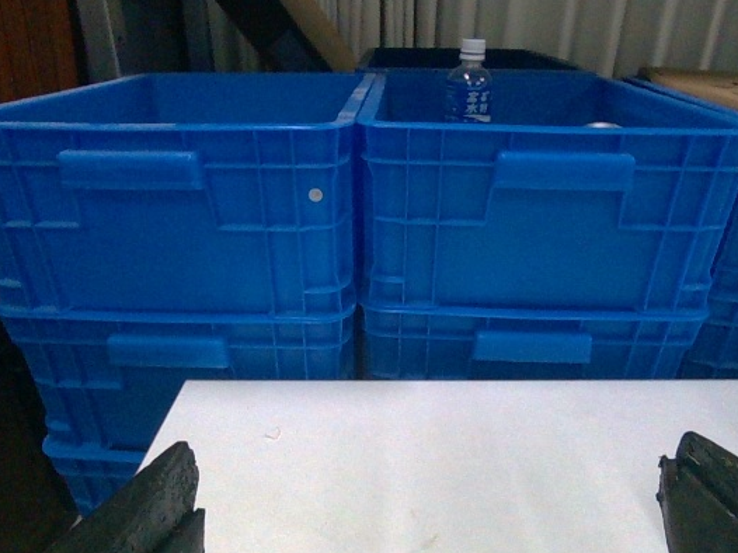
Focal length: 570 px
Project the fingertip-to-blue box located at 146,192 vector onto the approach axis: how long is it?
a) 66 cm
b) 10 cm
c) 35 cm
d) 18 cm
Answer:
c
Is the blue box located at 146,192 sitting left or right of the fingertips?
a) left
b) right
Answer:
a
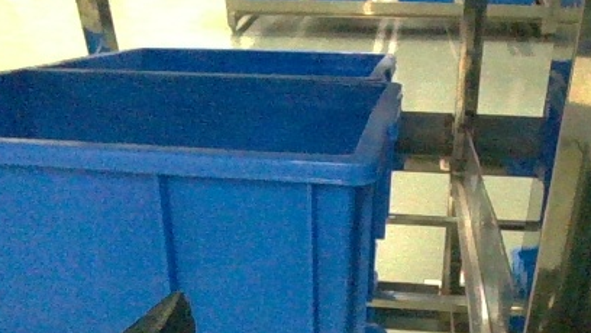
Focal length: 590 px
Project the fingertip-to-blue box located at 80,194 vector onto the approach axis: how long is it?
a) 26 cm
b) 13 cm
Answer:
a
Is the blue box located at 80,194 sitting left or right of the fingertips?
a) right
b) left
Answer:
b
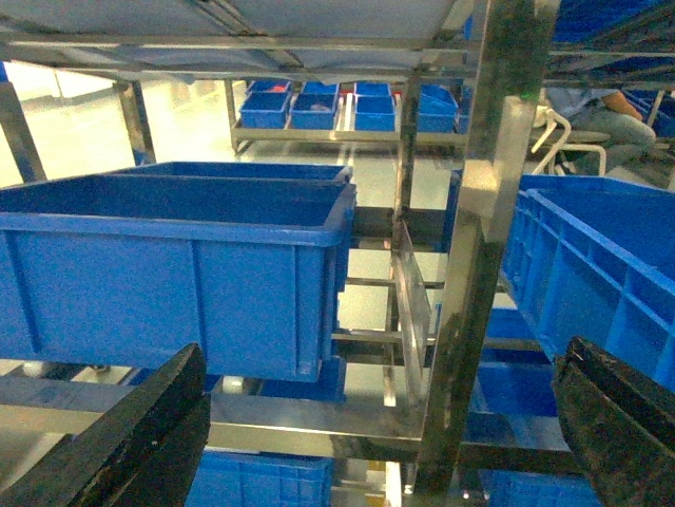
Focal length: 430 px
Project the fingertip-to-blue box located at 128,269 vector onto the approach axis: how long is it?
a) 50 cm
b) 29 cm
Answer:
b
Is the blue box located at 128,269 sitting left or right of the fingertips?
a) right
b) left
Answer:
b
